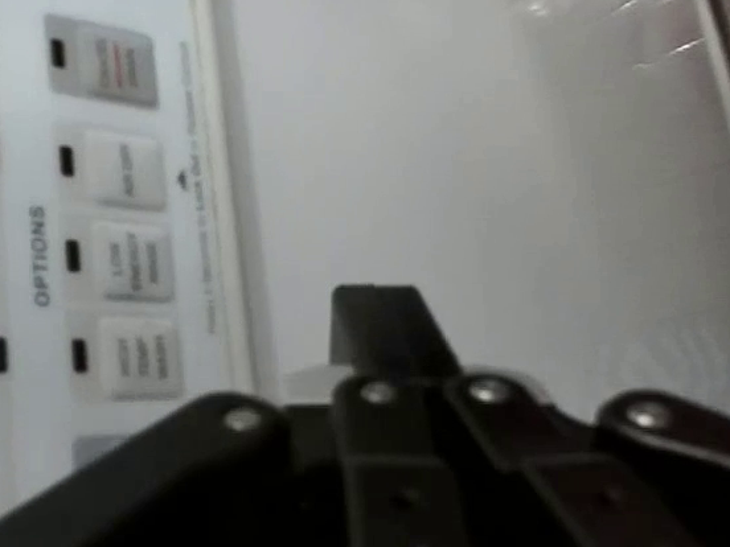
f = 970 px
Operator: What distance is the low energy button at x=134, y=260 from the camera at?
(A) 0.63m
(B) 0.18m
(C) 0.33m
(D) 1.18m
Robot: (B) 0.18m
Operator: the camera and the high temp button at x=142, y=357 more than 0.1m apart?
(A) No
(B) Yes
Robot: (B) Yes
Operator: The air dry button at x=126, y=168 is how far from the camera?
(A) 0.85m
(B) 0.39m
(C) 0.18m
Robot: (C) 0.18m
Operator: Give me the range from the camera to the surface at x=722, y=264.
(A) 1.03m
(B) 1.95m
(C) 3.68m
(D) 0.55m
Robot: (D) 0.55m
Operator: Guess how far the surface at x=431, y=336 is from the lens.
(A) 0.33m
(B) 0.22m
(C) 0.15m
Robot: (C) 0.15m
